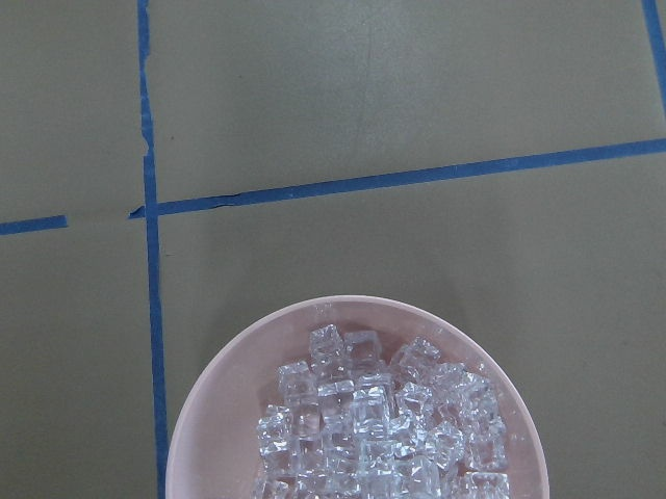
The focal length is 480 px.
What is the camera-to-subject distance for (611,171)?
0.36 m

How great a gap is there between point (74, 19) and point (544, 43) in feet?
1.29

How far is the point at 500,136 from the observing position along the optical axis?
369mm

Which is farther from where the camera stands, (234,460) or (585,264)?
(585,264)

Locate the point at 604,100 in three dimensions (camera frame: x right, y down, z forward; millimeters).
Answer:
(205, -113, 365)

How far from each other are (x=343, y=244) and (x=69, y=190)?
23.2 centimetres

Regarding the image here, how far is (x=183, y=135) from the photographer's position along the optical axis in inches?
15.48

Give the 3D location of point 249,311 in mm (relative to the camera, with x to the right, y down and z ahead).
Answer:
(-65, 49, 370)

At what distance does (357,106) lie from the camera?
1.255ft

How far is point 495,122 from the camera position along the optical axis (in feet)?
1.22

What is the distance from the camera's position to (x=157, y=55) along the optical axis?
0.40 metres

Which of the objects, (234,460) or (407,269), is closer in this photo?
(234,460)

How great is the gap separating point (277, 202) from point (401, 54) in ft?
0.51

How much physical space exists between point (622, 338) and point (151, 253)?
360 millimetres

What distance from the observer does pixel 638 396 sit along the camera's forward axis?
0.34 metres

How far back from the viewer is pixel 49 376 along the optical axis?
37.9cm

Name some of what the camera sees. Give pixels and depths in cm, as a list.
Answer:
- bowl [220, 389]: 28.6 cm

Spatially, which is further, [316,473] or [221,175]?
[221,175]
